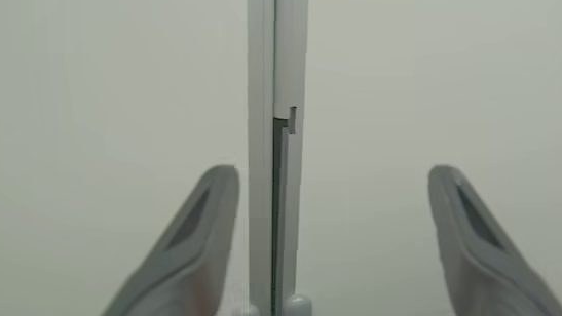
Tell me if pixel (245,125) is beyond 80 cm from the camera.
no
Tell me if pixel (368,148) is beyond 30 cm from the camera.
yes
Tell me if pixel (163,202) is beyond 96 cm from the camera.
no
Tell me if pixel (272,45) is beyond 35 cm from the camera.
yes
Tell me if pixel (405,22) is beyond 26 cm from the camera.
yes
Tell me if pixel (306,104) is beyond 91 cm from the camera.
no
